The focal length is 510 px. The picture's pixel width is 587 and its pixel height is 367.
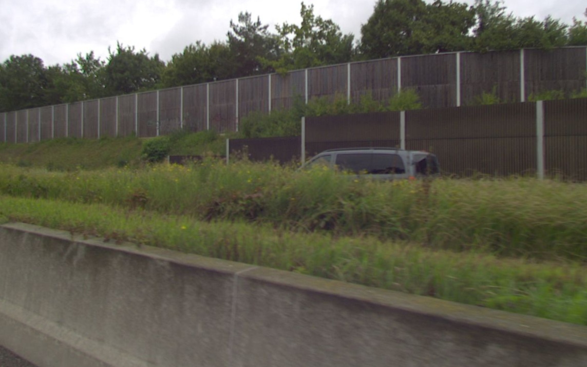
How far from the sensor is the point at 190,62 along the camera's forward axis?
51174mm

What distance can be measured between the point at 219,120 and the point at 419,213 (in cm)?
4507

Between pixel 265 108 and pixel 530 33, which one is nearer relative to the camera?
pixel 530 33

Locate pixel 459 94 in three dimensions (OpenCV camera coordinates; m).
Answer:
(11.36, -5.94, 35.27)

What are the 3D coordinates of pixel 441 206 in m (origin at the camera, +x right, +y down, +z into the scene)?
(1.10, 0.16, 3.90)

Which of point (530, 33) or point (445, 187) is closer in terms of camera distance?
point (445, 187)

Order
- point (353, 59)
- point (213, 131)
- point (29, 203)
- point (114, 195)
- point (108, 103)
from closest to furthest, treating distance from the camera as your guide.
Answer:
point (114, 195) < point (29, 203) < point (353, 59) < point (213, 131) < point (108, 103)

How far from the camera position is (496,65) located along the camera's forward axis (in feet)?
113

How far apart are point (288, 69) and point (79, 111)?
34.0m

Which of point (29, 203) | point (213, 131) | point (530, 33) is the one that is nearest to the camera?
point (29, 203)

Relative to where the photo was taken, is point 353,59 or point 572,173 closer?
point 572,173

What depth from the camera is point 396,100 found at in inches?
1347

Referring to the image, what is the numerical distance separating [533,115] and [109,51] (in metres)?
55.5

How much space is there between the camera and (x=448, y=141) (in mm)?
23174

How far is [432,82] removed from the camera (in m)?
35.9

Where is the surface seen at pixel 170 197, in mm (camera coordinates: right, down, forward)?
(-1432, 158, 5890)

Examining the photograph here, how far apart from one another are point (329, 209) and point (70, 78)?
235ft

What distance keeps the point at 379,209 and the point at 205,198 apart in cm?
196

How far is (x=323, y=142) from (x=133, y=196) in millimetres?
21518

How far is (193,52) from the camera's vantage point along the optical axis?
5123 cm

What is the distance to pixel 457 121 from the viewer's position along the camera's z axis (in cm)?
2282

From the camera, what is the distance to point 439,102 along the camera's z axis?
117 feet

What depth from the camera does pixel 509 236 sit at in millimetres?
3377
